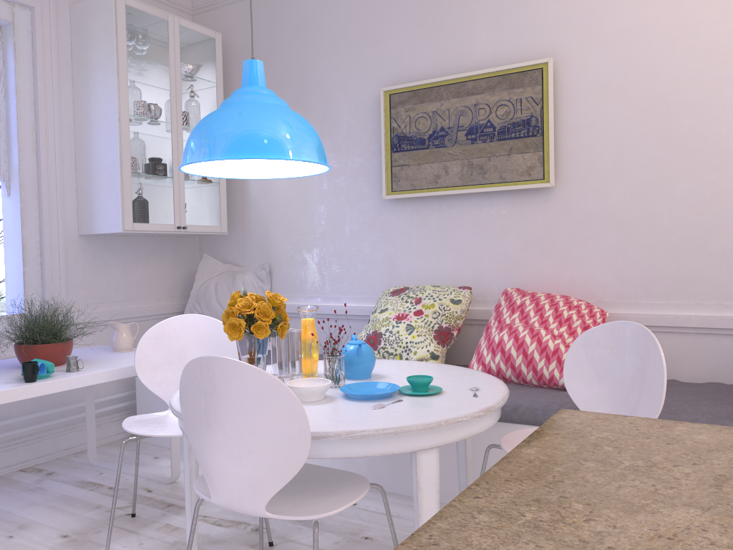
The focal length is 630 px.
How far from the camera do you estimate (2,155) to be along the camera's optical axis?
11.3 feet

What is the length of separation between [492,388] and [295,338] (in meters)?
0.71

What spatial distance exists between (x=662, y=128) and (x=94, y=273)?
10.4 feet

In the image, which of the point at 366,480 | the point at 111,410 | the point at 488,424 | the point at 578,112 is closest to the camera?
the point at 366,480

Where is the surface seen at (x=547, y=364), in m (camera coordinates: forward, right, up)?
(2.73, 0.78, -0.39)

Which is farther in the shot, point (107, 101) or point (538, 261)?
point (107, 101)

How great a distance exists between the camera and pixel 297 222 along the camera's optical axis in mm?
4036

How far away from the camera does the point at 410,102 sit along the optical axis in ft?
11.5

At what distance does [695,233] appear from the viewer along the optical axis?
286 centimetres

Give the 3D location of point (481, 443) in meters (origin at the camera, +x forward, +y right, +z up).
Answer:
(2.65, 0.48, -0.70)

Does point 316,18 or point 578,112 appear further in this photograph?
point 316,18

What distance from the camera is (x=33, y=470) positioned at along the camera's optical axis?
130 inches

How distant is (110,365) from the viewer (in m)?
2.80

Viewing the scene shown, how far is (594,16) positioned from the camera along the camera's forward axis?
305 centimetres

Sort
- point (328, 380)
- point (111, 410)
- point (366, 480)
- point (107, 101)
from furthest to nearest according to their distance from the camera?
point (111, 410), point (107, 101), point (328, 380), point (366, 480)

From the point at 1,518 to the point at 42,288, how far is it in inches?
51.4

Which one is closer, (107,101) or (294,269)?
(107,101)

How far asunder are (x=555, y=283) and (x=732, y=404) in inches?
39.8

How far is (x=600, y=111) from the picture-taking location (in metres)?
3.05

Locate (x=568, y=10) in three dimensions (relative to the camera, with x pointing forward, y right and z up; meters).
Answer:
(3.12, 0.99, 1.30)

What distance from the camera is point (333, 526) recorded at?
2.54 metres

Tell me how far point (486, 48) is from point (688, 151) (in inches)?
45.0

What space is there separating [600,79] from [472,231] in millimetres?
970
